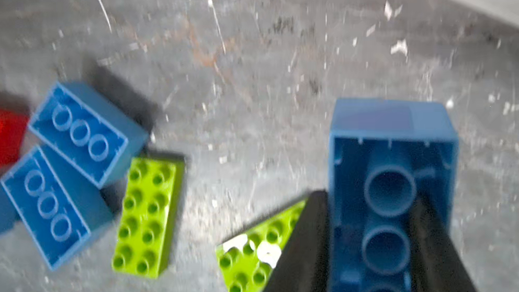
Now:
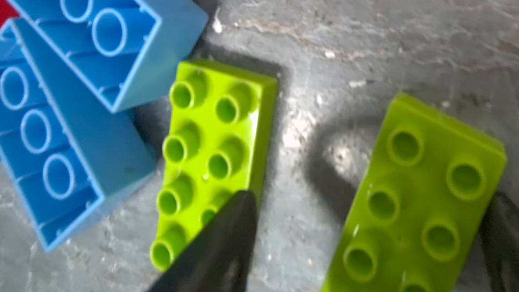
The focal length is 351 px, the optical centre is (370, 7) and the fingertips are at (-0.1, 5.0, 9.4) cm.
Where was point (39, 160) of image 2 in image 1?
[48, 220]
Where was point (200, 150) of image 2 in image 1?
[142, 202]
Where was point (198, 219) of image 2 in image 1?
[140, 239]
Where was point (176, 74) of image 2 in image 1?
[131, 164]
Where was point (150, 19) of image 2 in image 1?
[122, 139]
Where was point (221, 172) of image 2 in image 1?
[153, 211]
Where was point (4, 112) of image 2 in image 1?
[26, 196]
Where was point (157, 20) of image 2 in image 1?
[125, 140]
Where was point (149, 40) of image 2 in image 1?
[121, 151]
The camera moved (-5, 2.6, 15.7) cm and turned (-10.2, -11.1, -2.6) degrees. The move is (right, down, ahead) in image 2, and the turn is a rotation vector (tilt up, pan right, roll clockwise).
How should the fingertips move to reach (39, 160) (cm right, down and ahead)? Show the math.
In image 1: (48, 220)
Lens distortion: small
With the camera's turn undone = (48, 220) rotated by (10.2, 11.1, 2.6) degrees = (167, 111)
Shift in x = 167 − 39 = 128 px
Pixels from centre = 167 − 370 = -203 px
Depth = (focal length × move right − pixels from centre × move ahead) ÷ shift = (351 × (-5) − (-203) × 15.7) ÷ 128 = (-1755 − (-3187.1)) ÷ 128 = 1432.1 ÷ 128 = 11.2 cm
Right of the camera ≈ -10.6 cm
Down from the camera ≈ 4.6 cm
From the fingertips = (right, down, depth) − fingertips = (-10.6, 4.6, 11.2) − (-0.1, 5.0, 9.4) = (-10.5, -0.4, 1.8) cm
Between the fingers? no
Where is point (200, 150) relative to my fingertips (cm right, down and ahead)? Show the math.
In image 1: (142, 202)
Lens distortion: small, but non-square pixels can throw off triangulation
Depth ≈ 11.1 cm
Right of the camera ≈ -5.4 cm
Down from the camera ≈ 4.2 cm
From the fingertips = (right, down, depth) − fingertips = (-5.4, 4.2, 11.1) − (-0.1, 5.0, 9.4) = (-5.3, -0.8, 1.7) cm
Between the fingers? no
